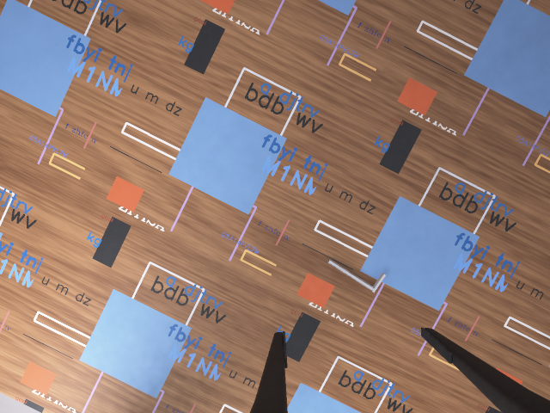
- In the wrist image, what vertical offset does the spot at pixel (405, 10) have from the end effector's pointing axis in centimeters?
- up 23.5 cm
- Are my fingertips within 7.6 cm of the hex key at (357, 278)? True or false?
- false
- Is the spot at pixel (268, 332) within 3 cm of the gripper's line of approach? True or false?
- false
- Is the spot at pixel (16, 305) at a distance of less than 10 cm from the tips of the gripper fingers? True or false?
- false
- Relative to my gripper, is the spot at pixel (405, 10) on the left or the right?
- right
